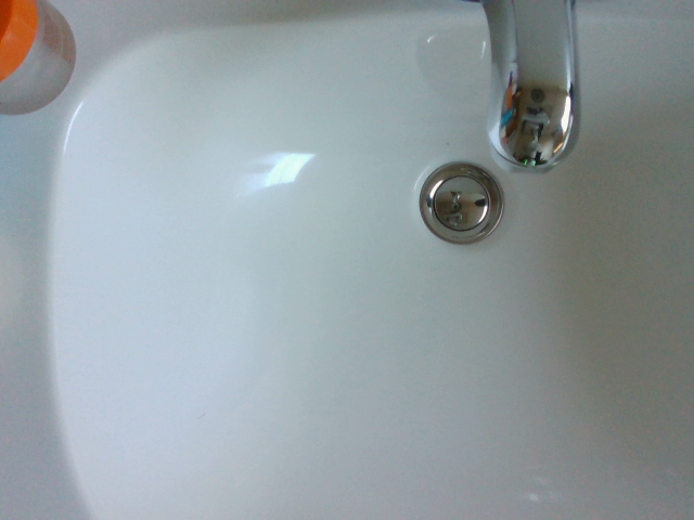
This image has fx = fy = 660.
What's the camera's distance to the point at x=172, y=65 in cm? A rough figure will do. About 29 cm
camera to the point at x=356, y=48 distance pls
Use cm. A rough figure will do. About 29 cm
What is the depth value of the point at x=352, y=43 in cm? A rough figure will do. About 29 cm
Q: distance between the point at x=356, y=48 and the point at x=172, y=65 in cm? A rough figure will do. About 8 cm
